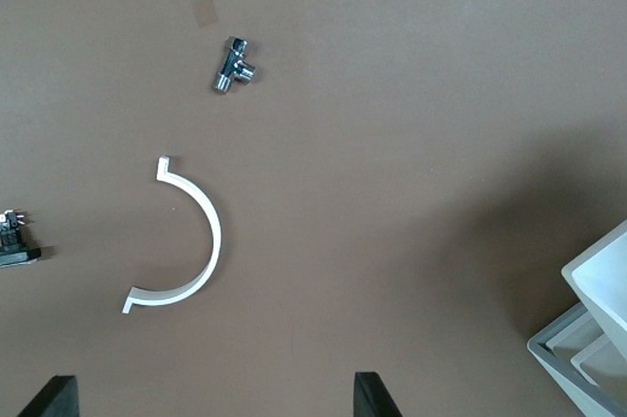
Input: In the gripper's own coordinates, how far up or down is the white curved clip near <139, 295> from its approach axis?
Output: 7.9 centimetres down
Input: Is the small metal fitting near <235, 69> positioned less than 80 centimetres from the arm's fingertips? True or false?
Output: true
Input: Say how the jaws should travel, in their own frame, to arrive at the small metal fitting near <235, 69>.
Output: 0.4 centimetres to the left, 18.3 centimetres up, 36.8 centimetres forward
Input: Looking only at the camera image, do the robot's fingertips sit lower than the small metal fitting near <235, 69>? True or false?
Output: true
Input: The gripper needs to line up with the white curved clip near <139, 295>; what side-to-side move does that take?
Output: 12.2 centimetres to the left
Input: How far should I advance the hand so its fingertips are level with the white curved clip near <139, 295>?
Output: 39.3 centimetres
